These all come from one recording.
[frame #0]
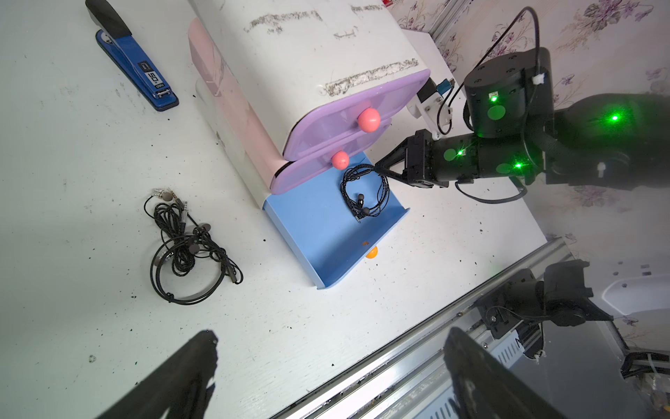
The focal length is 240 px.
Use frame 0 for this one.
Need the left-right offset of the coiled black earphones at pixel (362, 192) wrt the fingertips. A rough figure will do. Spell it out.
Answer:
Six centimetres to the right.
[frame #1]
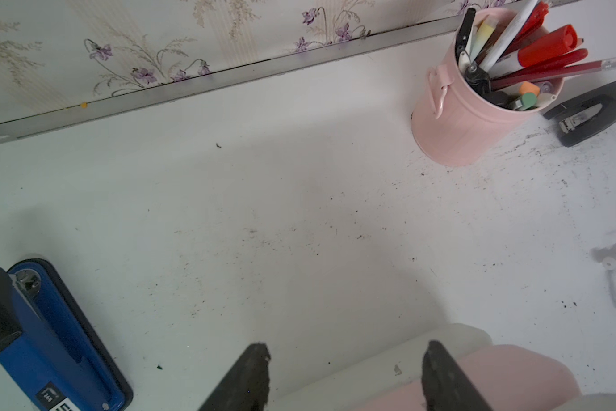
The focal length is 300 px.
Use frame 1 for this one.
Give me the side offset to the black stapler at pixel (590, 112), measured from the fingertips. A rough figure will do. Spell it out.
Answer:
Twenty-nine centimetres to the right.
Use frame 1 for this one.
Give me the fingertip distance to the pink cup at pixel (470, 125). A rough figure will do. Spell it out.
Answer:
Twenty-two centimetres.
